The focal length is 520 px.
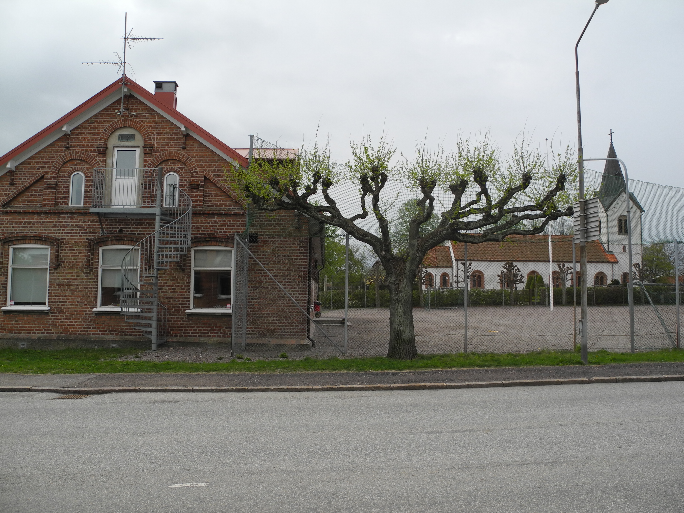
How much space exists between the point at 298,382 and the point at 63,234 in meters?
9.60

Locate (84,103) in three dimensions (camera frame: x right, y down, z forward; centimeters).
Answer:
(-760, -451, 1521)

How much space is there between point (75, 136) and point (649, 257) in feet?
57.9

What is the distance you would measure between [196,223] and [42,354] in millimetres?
5399

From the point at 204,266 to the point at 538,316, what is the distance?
10.9 m

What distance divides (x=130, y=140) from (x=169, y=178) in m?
1.76

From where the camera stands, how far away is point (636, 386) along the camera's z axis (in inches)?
373

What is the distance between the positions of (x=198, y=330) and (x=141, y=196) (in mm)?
4311

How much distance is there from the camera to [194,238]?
49.1 ft

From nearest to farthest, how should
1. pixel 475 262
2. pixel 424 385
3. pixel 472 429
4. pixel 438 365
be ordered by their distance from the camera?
pixel 472 429
pixel 424 385
pixel 438 365
pixel 475 262

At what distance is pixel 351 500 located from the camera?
4129 mm

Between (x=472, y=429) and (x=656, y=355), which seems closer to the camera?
(x=472, y=429)

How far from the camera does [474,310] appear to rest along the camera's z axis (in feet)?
53.1

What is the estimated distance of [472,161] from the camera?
11844 millimetres

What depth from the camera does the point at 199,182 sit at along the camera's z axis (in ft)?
49.8

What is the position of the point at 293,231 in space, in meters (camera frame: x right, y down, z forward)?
(-1.38, -0.71, 14.64)

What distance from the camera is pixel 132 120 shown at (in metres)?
15.6

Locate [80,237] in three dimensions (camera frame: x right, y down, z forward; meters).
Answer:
(-7.70, -0.57, 15.16)

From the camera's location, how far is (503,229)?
40.9 ft

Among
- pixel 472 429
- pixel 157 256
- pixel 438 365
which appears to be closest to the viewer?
pixel 472 429

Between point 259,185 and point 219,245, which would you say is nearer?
point 259,185

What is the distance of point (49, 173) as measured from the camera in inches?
605

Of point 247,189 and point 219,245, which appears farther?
point 219,245
